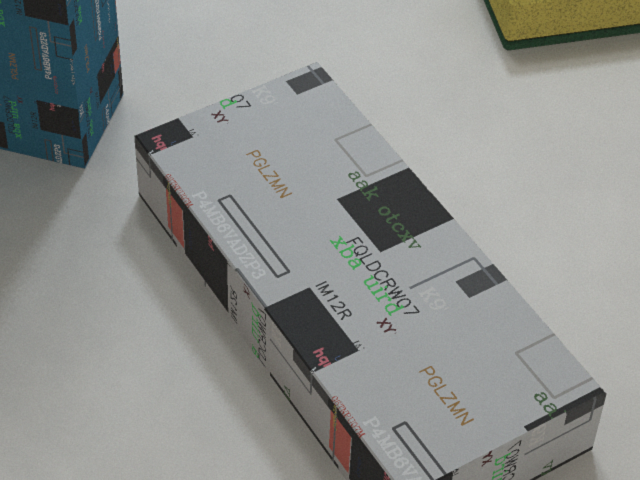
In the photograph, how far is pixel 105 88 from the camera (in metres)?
0.853

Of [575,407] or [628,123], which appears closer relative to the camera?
[575,407]

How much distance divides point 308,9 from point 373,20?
35mm

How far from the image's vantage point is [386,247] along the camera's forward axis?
767 mm

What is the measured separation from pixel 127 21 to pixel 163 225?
0.149 m

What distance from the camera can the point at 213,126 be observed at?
81.3cm

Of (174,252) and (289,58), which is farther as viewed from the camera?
(289,58)

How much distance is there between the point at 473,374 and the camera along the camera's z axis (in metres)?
0.723

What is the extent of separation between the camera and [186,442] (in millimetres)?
748

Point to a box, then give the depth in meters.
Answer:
[363, 290], 0.751 meters

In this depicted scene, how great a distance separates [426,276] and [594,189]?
5.32 inches

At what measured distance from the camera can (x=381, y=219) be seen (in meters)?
0.778

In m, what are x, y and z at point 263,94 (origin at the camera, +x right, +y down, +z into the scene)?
(-0.027, -0.069, 0.828)

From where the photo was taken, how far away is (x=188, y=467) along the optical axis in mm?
740

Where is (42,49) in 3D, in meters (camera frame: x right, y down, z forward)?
(-0.127, -0.087, 0.796)

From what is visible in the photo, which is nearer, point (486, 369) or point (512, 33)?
point (486, 369)

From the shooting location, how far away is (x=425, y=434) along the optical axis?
2.306ft
